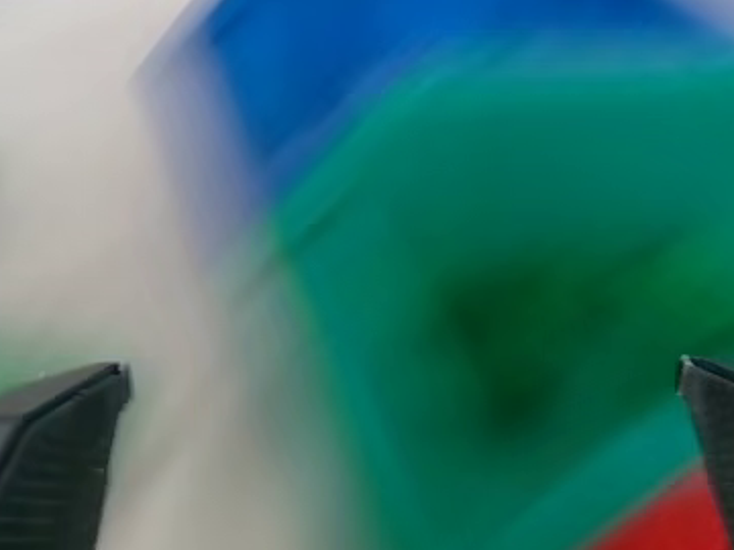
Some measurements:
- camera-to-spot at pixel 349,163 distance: 0.188 m
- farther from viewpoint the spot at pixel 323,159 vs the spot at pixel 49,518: the spot at pixel 323,159
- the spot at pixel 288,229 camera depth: 0.199 m
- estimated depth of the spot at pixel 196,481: 0.200 m
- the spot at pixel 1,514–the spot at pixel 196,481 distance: 0.140 m
